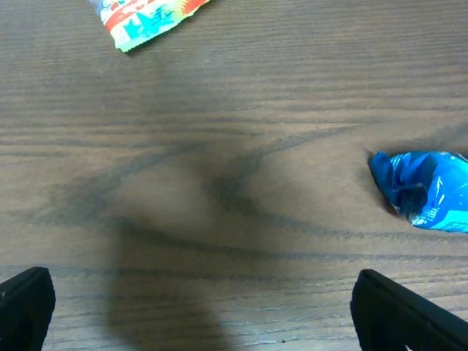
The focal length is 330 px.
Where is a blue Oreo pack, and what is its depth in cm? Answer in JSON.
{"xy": [450, 190], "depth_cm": 16.3}
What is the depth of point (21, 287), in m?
0.083
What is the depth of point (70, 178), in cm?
21.1
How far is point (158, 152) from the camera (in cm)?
21.6
